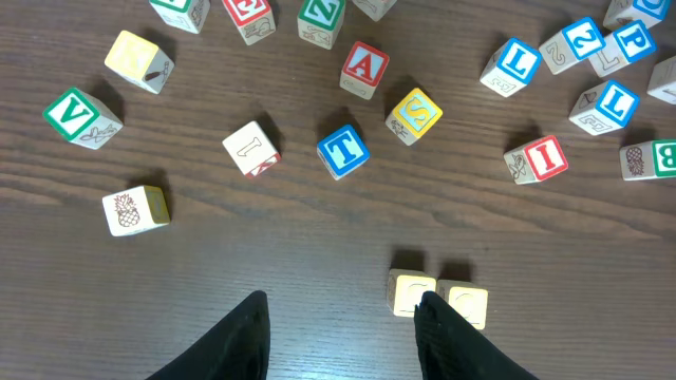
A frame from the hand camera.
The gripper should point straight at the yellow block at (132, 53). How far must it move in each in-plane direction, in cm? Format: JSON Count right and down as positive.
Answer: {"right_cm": -15.4, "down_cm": -5.3}
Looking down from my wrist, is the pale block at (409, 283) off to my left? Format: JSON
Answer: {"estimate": false}
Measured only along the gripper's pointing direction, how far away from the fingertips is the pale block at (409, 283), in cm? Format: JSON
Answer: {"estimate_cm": 12.8}
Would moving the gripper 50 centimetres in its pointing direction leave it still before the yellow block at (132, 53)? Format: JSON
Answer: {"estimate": false}
